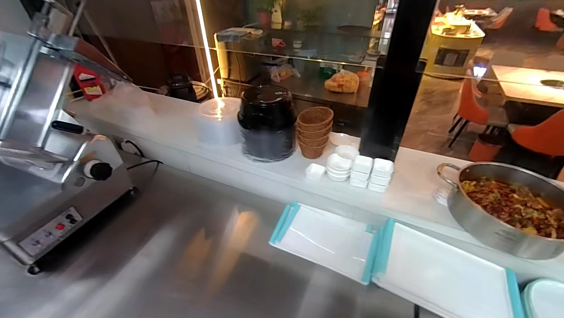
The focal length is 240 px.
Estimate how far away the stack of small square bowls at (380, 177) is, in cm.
79.9
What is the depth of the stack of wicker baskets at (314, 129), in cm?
93.6
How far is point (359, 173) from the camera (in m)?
0.793
